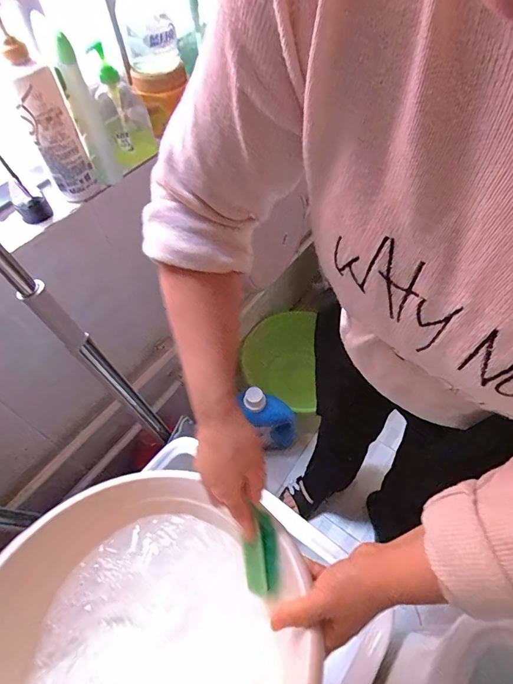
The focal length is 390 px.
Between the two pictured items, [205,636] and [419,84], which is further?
[205,636]

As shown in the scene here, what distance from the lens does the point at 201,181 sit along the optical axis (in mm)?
310

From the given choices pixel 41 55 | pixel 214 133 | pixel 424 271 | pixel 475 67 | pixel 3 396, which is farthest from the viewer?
pixel 3 396

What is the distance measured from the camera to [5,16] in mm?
449

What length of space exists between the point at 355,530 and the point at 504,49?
1184mm

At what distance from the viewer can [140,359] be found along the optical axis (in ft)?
3.015

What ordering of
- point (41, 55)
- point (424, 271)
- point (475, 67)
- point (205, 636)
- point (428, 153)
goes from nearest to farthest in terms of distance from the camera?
point (475, 67)
point (428, 153)
point (424, 271)
point (205, 636)
point (41, 55)

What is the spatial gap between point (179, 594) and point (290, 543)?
0.157 meters

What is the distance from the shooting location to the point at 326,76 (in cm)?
20.7

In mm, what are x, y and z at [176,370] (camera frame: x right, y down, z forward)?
(-208, 73, 1016)

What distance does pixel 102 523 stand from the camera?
17.80 inches

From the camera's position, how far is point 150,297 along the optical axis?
2.902 ft

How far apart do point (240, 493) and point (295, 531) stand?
0.344 meters

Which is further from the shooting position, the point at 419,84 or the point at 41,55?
the point at 41,55

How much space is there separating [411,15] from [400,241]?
109mm

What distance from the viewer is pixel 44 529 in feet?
1.350

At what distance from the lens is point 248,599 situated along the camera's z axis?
1.465 feet

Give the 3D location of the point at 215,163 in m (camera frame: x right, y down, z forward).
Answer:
(-0.031, -0.135, 0.294)

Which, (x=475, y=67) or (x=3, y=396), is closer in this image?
(x=475, y=67)

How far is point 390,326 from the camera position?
296mm

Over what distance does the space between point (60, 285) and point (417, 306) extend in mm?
612

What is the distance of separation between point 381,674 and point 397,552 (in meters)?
0.407

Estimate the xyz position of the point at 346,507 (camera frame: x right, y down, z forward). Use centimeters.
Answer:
(27.2, 50.1, 118.1)
